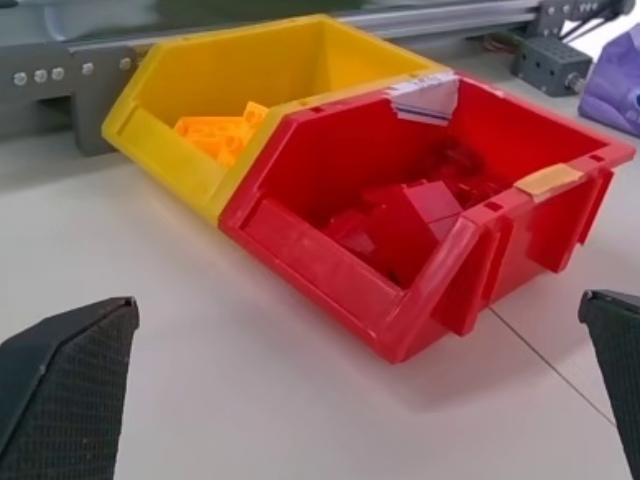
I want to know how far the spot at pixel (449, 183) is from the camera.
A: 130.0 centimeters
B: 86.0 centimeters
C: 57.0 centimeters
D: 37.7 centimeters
D
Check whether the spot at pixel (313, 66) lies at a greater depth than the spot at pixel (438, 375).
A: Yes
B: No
A
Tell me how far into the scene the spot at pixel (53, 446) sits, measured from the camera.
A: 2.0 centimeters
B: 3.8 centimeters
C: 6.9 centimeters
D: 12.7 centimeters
C
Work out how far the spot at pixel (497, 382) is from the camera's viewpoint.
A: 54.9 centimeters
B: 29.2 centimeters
B
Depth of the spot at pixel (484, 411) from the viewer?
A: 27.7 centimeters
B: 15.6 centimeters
A
